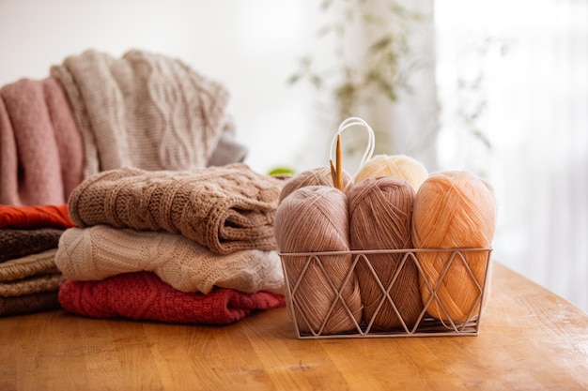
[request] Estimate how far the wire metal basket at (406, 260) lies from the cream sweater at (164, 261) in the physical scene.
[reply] 0.28 m.
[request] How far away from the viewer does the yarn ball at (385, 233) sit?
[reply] 1.12 m.
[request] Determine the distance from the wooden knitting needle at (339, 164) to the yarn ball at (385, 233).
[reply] 0.11 m.
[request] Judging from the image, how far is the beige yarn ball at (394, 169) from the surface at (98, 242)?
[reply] 0.35 m.
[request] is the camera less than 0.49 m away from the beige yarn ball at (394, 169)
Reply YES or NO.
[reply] NO.
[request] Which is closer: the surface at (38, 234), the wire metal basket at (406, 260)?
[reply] The wire metal basket at (406, 260).
